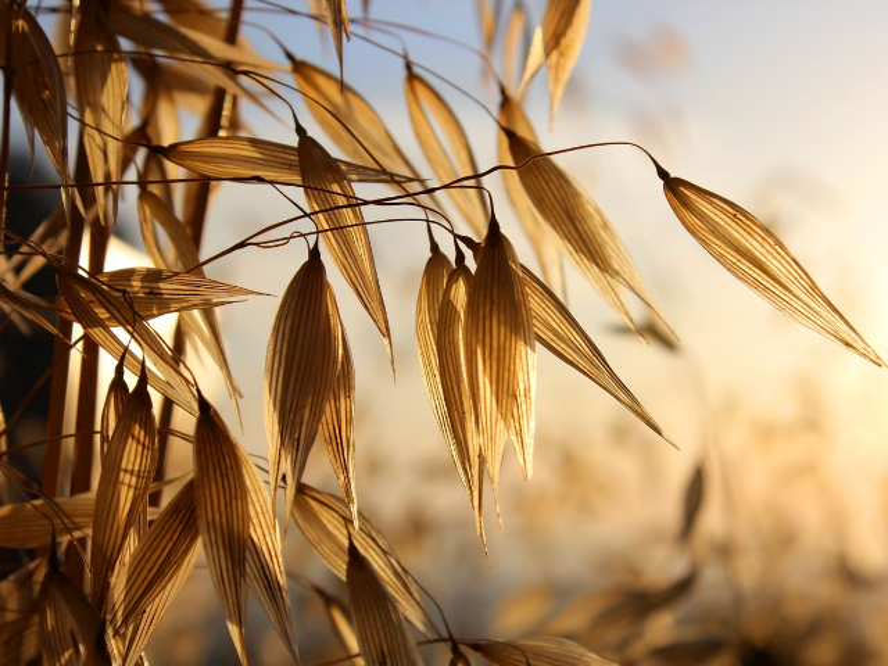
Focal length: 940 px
Estimate the camera's range to the golden oat husk at column 501, row 354. Answer in a sentence.
Seen from the camera, the golden oat husk at column 501, row 354 lies at a depth of 7.9 cm.

open gripper how much for the golden oat husk at column 501, row 354? Answer in a sentence.
From the image, the width of the golden oat husk at column 501, row 354 is estimated at 0.6 cm.

How long is the golden oat husk at column 501, row 354 in reality? Answer in a sentence.
A ruler laid along the golden oat husk at column 501, row 354 would read about 2.3 cm.

